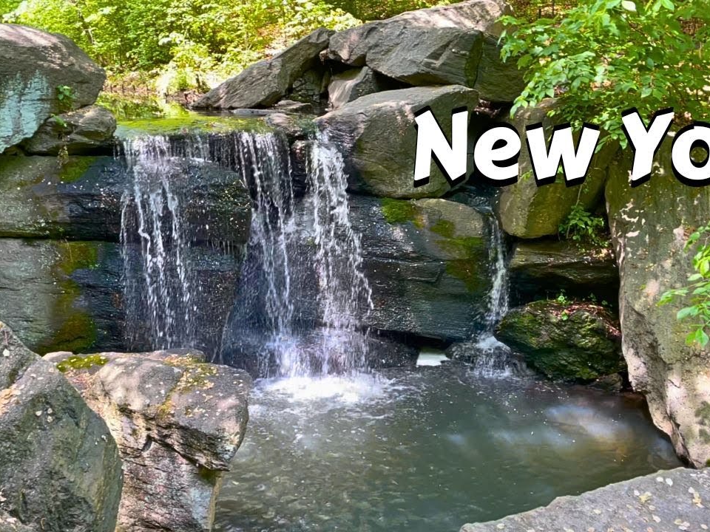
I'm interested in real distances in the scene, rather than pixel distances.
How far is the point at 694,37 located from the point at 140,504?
496 centimetres

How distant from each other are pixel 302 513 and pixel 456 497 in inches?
43.1

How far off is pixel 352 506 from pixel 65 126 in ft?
14.1

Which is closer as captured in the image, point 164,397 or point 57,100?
point 164,397

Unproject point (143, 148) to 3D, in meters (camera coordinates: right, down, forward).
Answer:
(-2.02, -1.13, 6.61)

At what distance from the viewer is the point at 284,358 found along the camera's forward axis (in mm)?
7091

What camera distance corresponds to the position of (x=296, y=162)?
7.20m

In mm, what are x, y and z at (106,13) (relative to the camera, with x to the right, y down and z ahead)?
(-4350, -4445, 12213)

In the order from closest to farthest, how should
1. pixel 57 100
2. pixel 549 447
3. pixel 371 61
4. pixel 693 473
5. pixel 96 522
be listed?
1. pixel 693 473
2. pixel 96 522
3. pixel 549 447
4. pixel 57 100
5. pixel 371 61

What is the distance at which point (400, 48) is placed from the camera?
26.3ft

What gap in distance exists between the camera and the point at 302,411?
6.11 m

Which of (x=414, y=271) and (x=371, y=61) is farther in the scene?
(x=371, y=61)

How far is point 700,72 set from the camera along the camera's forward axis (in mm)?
5288

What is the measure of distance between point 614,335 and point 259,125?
169 inches

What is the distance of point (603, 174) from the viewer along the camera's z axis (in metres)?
6.44

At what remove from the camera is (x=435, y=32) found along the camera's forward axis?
25.1ft

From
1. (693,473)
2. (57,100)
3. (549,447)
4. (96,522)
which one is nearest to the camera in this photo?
(693,473)

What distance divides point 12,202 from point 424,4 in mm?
8064

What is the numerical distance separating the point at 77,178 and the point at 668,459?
5.66 meters

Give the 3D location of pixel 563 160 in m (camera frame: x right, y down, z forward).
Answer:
(2.01, -1.02, 6.40)

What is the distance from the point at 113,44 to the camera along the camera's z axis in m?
12.7

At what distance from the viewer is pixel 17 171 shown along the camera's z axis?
6.34m

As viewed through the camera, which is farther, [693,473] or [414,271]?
[414,271]
